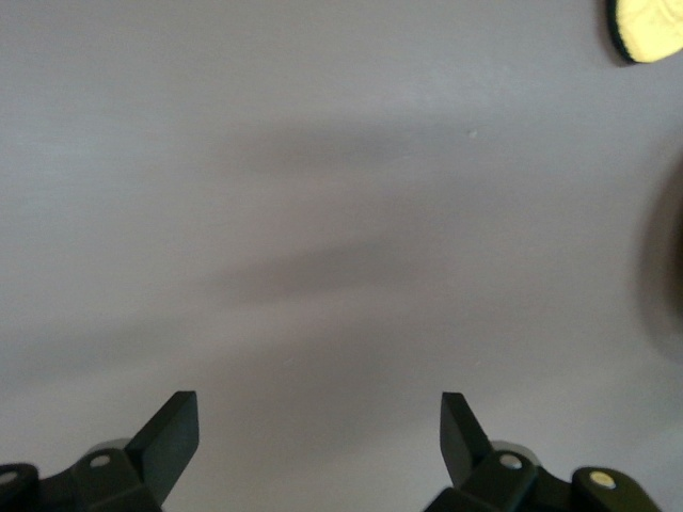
**Which of these is closer to the viewer: the point at [222, 256] or the point at [503, 140]?**
point at [222, 256]

**The point at [360, 168] — depth (mm)? Number only.**
306

**camera to the point at [482, 73] distance pls
In mm, please. Number only.**
316

**Depth reading at the point at [282, 351] (mm)? Number only.**
323

**Along the viewing direction, how far away is the point at [578, 158] (mm)? Number only.**
364

**Work out how far the point at [526, 303] is from the camera's viewpoint. In mm, please. Number only.**
387

**Can you estimate how far the point at [578, 158] is from the point at [282, 351] (mm)? Number only.**
306

